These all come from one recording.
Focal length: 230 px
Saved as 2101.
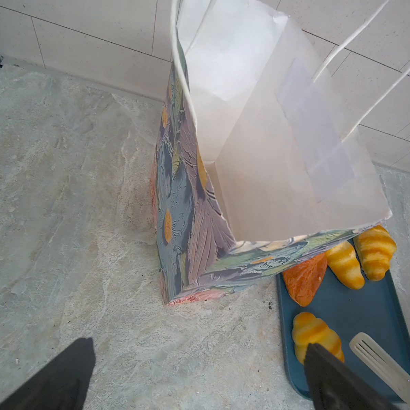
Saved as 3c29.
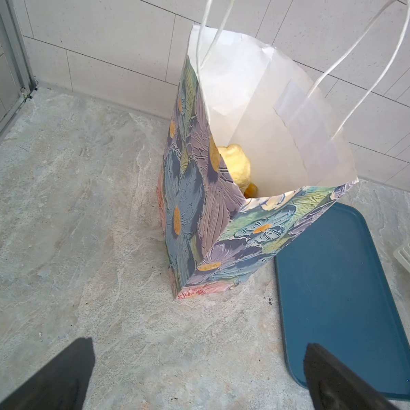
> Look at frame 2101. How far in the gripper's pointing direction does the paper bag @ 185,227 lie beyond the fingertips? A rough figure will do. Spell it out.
ten centimetres
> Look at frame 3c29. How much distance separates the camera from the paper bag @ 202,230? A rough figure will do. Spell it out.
twenty-two centimetres
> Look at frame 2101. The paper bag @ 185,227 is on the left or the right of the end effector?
left
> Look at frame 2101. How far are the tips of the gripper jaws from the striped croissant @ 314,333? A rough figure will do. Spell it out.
thirty-three centimetres
